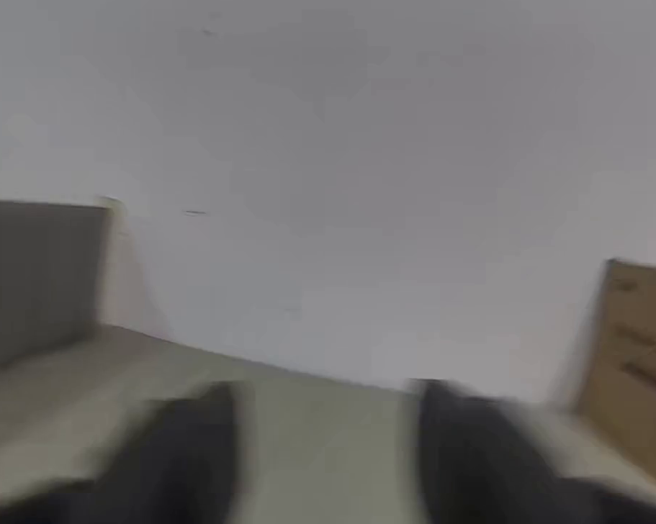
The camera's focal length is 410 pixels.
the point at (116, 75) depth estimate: 113.1cm
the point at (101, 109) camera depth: 114.2cm
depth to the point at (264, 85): 111.3cm
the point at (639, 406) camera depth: 84.6cm
